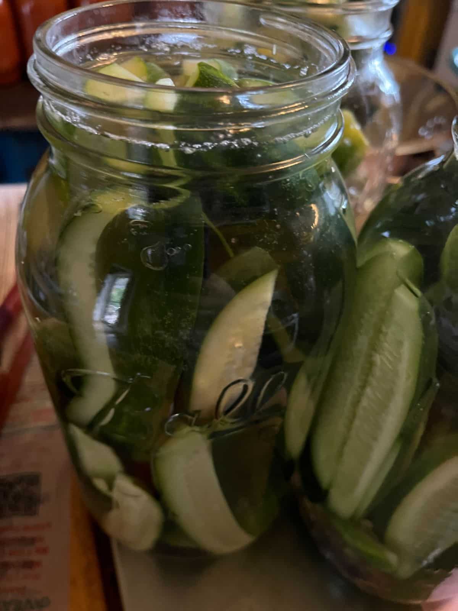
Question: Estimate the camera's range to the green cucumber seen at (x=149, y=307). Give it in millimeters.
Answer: 271

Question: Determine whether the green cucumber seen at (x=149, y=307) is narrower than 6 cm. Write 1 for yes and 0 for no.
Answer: 1

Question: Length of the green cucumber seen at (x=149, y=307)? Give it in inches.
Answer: 3.3

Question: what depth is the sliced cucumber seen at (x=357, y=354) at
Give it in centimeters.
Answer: 29.5

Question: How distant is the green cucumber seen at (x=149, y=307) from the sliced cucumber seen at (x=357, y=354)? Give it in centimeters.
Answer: 7.4

